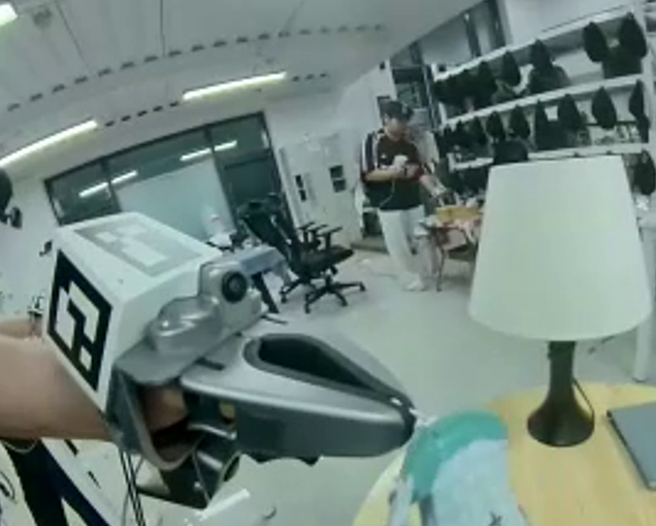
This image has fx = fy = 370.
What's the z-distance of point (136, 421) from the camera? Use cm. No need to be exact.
Around 16 cm

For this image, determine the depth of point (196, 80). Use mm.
Around 4339 mm

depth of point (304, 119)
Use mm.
Around 5558 mm

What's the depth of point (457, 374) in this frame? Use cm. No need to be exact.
Around 188 cm

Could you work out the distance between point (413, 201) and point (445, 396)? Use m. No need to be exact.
Around 1.86 m

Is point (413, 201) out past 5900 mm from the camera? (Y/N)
N

